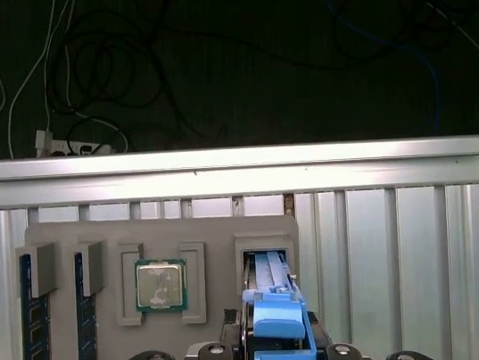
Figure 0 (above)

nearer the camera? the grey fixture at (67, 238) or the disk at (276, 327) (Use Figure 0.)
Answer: the disk
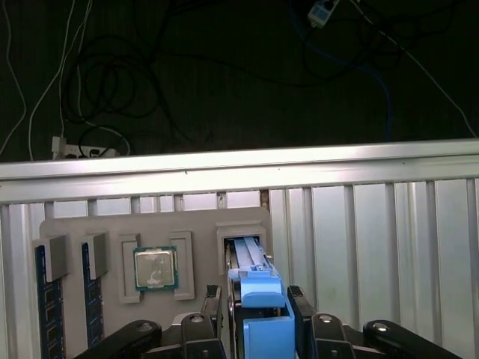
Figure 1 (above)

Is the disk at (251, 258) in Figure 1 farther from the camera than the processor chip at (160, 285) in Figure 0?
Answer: no
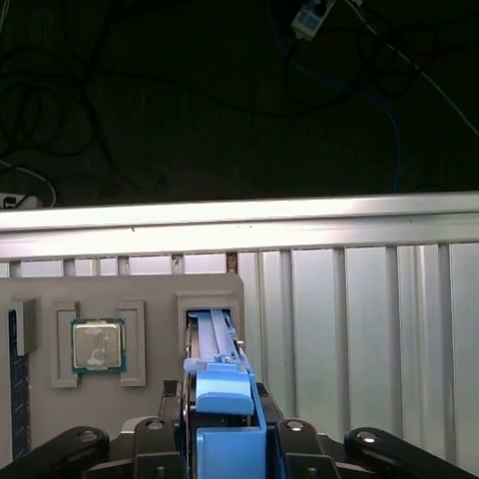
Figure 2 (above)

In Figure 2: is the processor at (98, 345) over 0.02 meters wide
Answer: yes
